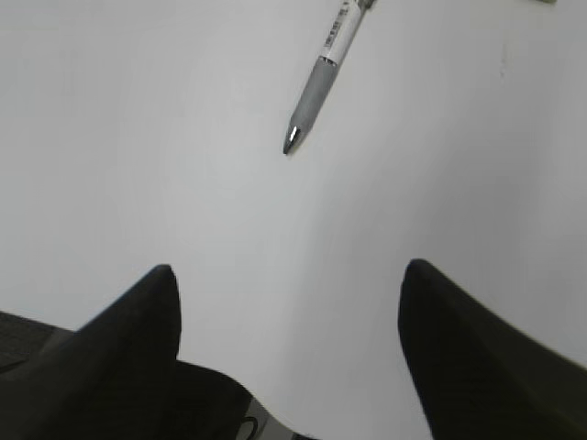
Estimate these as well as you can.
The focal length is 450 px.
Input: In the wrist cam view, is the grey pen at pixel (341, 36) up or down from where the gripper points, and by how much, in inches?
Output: up by 2.1
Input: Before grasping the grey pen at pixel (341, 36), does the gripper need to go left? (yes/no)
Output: No
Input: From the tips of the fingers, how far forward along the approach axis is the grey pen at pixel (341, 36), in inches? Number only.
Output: 6.1
